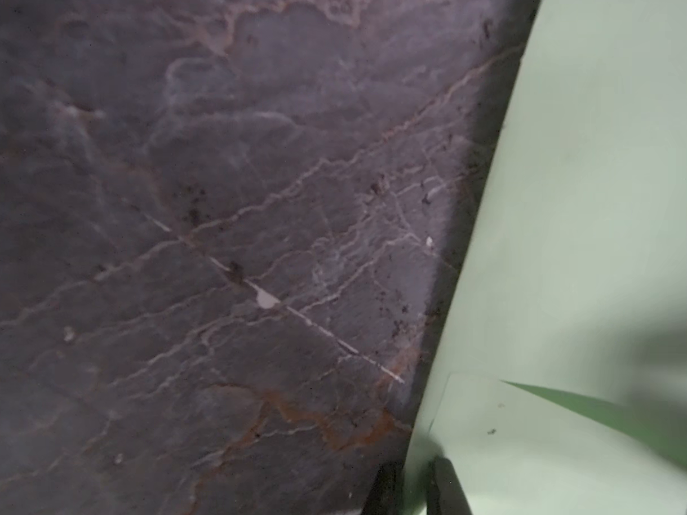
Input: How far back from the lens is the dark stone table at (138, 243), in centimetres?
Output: 8.1 centimetres
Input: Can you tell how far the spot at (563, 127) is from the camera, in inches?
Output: 2.7 inches
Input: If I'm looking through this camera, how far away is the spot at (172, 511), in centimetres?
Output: 9.4 centimetres
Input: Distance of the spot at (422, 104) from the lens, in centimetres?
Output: 7.4 centimetres
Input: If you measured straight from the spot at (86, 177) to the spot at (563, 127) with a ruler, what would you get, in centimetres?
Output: 9.0 centimetres
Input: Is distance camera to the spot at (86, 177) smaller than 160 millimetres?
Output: yes
